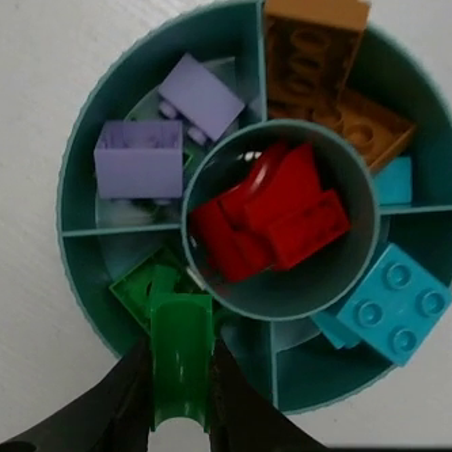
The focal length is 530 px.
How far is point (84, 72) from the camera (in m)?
0.266
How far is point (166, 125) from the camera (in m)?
0.212
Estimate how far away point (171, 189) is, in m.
0.199
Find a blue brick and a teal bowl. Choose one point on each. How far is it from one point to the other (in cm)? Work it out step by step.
Blue brick: pixel (397, 299), depth: about 18.1 cm
Teal bowl: pixel (71, 163), depth: about 18.7 cm
Offset across the image: about 12.2 cm
Depth offset = 18.7 - 18.1 = 0.6 cm
Total distance = sqrt(offset across the image^2 + depth offset^2) = sqrt(12.2^2 + 0.6^2) = 12.2 cm
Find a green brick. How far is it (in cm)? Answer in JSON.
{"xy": [181, 326], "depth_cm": 13.8}
